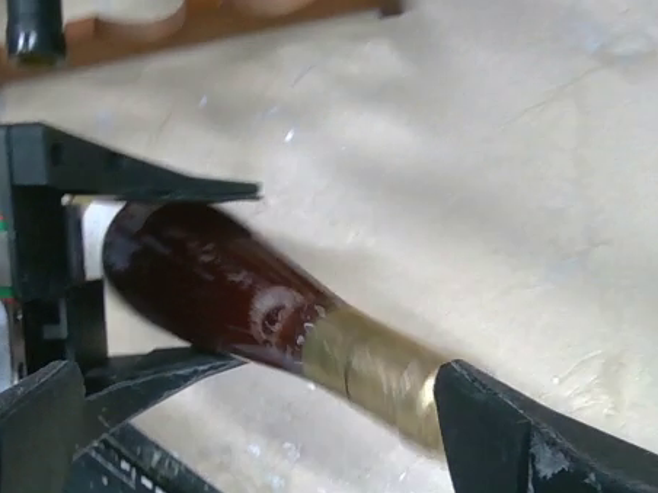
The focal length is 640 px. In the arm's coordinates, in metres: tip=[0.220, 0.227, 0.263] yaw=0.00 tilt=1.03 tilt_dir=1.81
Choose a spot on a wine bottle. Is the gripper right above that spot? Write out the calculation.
Wine bottle: pixel (200, 275)
Going straight down, the gripper lands at: (348, 369)
Error right in the image ≈ -0.072 m
Error up in the image ≈ 0.041 m
Image right, in the arm's axes = (cos(yaw), sin(yaw)) = (cos(0.00), sin(0.00)) = (1.000, 0.000)
Image up, in the arm's axes = (-sin(yaw), cos(yaw)) = (0.000, 1.000)
Move = error right × image right + error up × image up = -0.072 × (1.000, 0.000) + 0.041 × (0.000, 1.000) = (-0.072, 0.041) m
Target = tip + move = (0.220, 0.227) + (-0.072, 0.041) = (0.148, 0.268) m
Length of the move = √((-0.072)² + 0.041²) = 0.083 m
Lined up (within 0.02 m)? 0.083 ≥ 0.02, so no
